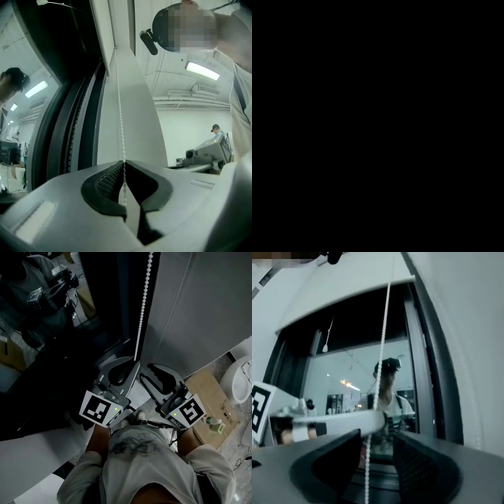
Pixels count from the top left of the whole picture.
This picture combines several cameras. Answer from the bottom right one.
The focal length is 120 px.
Prompt: I want to know how far the spot at (x=283, y=441) is from the camera. Answer in mm. No need to be exact.
Response: ~110 mm

Prompt: Is the spot at (x=333, y=426) nearer to the camera than the spot at (x=271, y=374), or the other way round?
Response: the spot at (x=333, y=426)

Prompt: The spot at (x=292, y=416) is how far from the camera? Answer in mm. No need to be exact.
Response: ~112 mm

